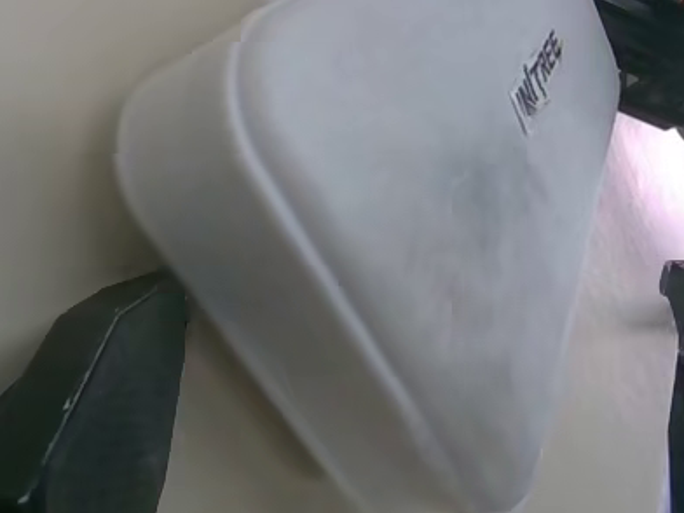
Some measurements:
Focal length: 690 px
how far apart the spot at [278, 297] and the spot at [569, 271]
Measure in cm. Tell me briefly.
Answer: My estimate is 8 centimetres.
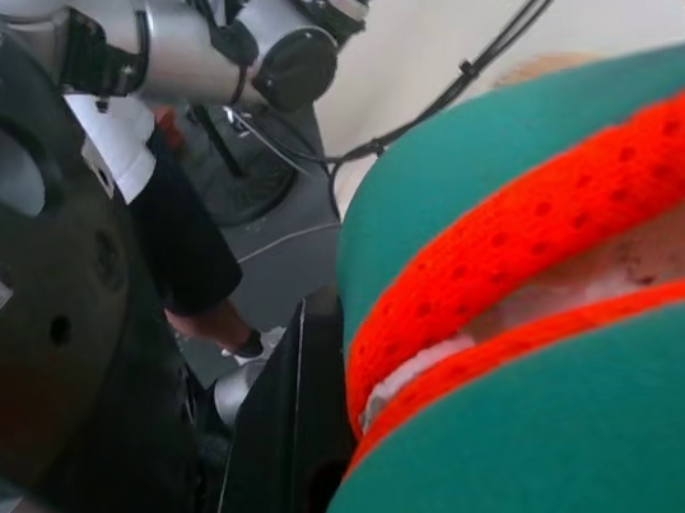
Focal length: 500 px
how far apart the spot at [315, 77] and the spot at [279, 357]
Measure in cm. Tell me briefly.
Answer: My estimate is 32 centimetres.
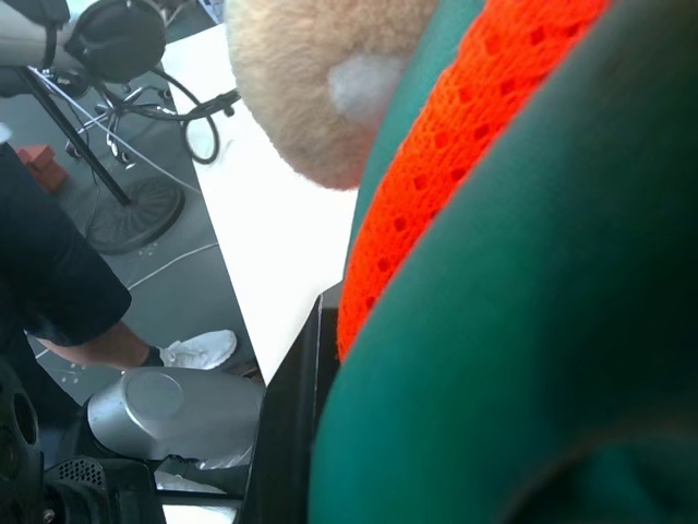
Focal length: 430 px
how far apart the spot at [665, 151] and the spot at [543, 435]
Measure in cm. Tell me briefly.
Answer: My estimate is 4 centimetres.
